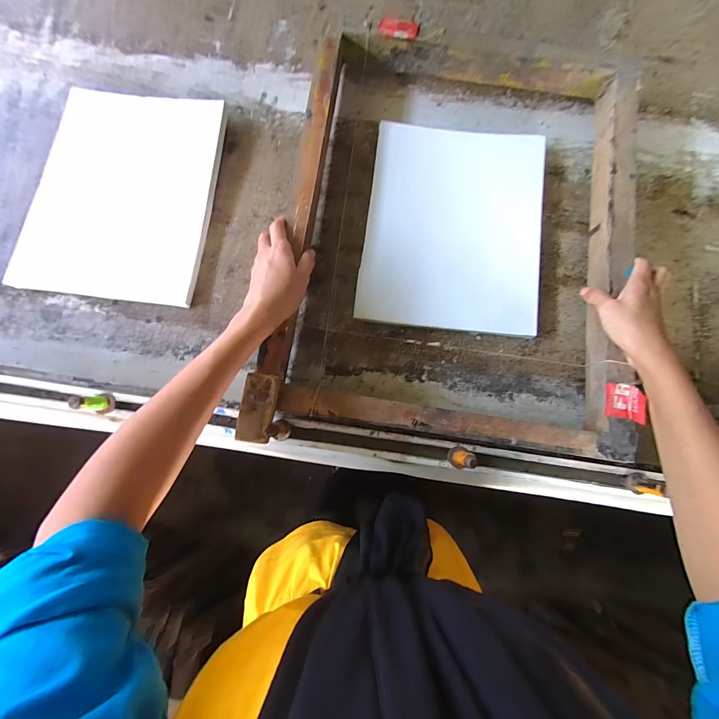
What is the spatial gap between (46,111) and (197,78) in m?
0.205

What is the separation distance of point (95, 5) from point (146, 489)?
68.1cm

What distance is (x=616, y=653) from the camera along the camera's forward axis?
85.8cm

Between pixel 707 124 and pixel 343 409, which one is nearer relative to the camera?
pixel 343 409

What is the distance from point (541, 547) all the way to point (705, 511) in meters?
1.045

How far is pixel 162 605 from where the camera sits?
2.337ft

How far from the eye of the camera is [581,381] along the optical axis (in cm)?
40.9

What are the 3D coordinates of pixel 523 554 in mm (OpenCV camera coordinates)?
(552, 657, 1146)

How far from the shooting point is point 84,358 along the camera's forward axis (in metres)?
0.404

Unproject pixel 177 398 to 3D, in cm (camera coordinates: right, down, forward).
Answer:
(-14.5, 3.1, 27.0)

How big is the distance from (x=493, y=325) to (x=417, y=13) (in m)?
0.480

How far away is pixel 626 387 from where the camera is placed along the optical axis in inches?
14.21

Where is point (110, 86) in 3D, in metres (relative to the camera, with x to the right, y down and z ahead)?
(-0.343, -0.376, 0.470)

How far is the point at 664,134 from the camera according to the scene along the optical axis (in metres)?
0.470

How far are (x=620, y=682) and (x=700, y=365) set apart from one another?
697mm

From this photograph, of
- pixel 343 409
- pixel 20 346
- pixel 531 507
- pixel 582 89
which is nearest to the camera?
pixel 343 409

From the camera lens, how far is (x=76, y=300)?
0.416 meters

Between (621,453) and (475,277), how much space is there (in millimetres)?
246

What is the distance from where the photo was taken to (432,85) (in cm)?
48.2

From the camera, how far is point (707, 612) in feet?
0.812

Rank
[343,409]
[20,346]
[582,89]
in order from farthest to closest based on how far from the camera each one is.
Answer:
[582,89]
[20,346]
[343,409]

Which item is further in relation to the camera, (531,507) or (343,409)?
(531,507)

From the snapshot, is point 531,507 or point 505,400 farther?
point 531,507
